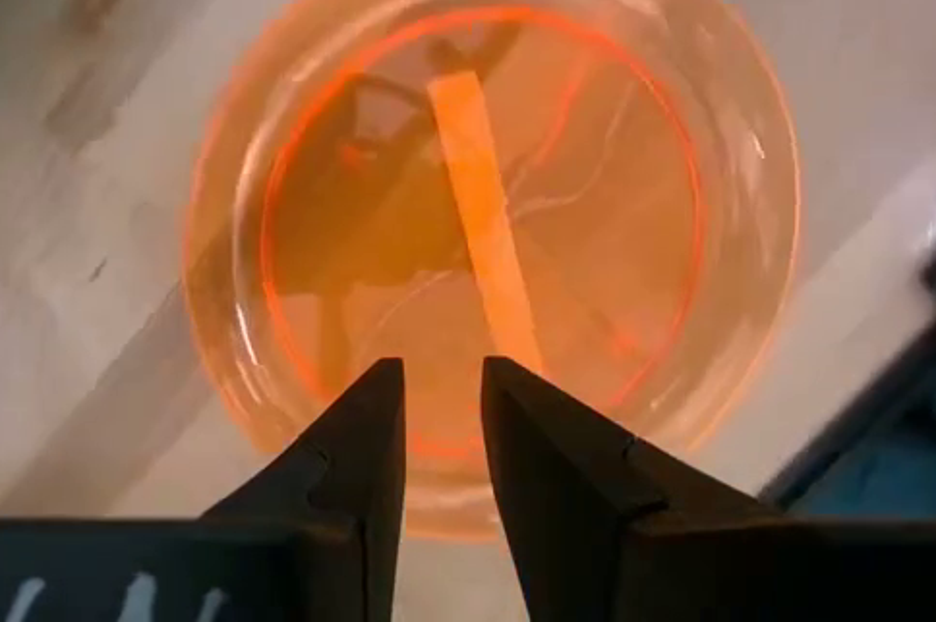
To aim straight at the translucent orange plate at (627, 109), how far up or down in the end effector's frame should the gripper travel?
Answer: Up: 4.2 centimetres
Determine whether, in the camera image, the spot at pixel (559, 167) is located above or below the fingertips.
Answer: Above
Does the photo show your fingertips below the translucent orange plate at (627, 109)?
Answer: Yes
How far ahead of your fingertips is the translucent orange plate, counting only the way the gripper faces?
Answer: 7.2 centimetres
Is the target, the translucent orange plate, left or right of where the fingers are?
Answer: Right
